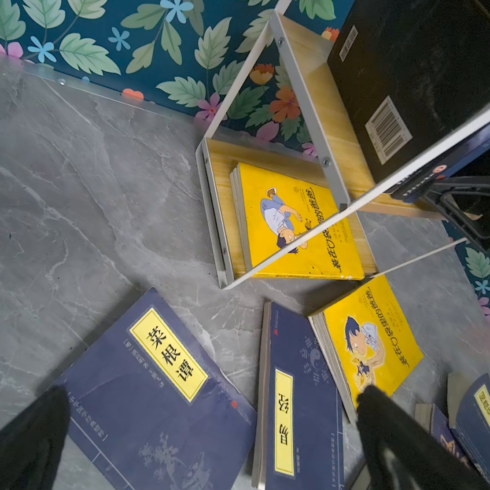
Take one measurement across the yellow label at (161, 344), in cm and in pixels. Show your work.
Actual size: about 9.0 cm
Opposite edges: (140, 319), (199, 389)
Apparent size = sqrt((199 - 140)^2 + (389 - 319)^2) = 92 px
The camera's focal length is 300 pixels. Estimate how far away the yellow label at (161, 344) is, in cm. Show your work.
Depth = focal length * actual size / apparent size = 300 * 9.0 / 92 = 29.3 cm
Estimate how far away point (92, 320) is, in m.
0.293
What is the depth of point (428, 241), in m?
0.702
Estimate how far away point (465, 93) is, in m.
0.170
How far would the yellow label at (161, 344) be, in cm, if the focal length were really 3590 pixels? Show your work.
Depth = focal length * actual size / apparent size = 3590 * 9.0 / 92 = 351.2 cm
